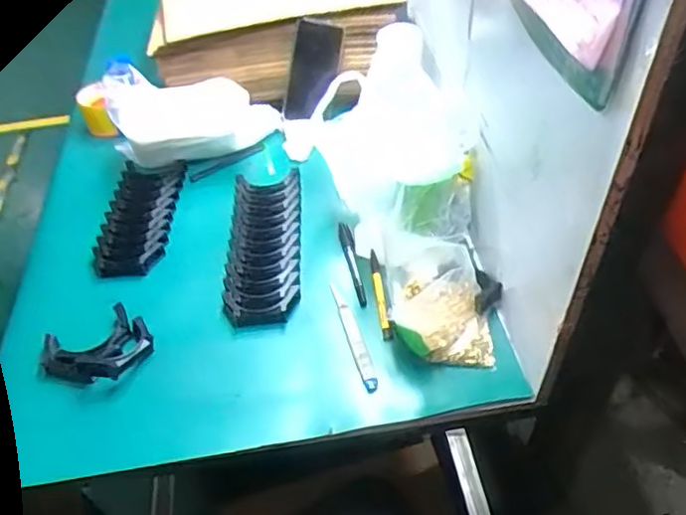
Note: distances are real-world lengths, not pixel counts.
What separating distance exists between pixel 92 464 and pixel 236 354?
0.18 meters

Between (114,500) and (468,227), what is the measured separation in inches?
23.39

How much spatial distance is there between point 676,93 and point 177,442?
1.699ft

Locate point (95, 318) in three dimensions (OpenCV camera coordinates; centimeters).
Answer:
(-28.6, 7.1, 70.4)

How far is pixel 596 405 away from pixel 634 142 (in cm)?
85.6

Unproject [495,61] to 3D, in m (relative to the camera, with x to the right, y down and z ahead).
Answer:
(0.172, -0.221, 0.685)

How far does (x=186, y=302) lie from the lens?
0.72m

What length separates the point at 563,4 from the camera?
16.74 inches

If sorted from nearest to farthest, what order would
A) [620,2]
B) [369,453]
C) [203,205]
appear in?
[620,2], [203,205], [369,453]

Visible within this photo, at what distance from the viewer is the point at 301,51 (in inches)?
37.80

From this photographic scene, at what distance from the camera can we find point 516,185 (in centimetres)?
64.9

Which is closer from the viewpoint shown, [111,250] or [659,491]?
[111,250]

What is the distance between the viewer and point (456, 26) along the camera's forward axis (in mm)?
946

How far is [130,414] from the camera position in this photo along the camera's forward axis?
0.62 meters

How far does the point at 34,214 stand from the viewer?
1.82 meters

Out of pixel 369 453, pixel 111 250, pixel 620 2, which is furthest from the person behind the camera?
pixel 369 453

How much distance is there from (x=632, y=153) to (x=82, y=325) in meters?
0.59

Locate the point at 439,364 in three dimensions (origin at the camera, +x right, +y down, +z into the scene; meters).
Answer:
(0.106, 0.117, 0.665)

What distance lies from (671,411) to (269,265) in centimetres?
88.4

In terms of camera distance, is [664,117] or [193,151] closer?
[664,117]

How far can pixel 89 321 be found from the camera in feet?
2.29

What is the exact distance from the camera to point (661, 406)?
116.3 centimetres

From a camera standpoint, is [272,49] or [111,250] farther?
[272,49]
